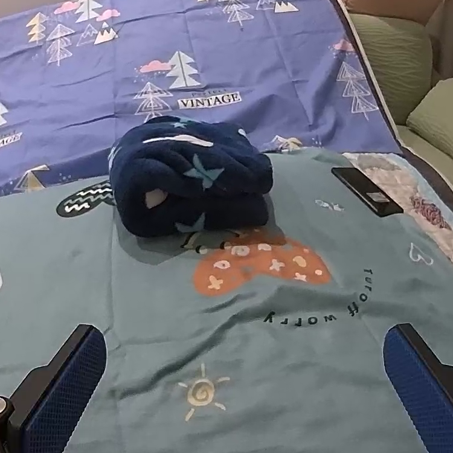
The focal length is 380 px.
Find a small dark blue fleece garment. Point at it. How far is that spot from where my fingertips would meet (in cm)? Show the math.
Where the fingertips would meet: pixel (250, 325), depth ≈ 12.9 cm
Small dark blue fleece garment: pixel (184, 175), depth ≈ 41.5 cm
Ahead = object depth - fingertip depth = 41.5 - 12.9 = 28.6 cm
Right of the fingertips ≈ -7.2 cm
Down from the fingertips ≈ -8.9 cm
Total distance = sqrt(ahead^2 + right^2 + down^2) = sqrt(28.6^2 + (-7.2)^2 + (-8.9)^2) = 30.8 cm
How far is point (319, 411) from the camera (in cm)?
25.2
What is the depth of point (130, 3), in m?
1.019
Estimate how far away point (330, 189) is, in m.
0.616
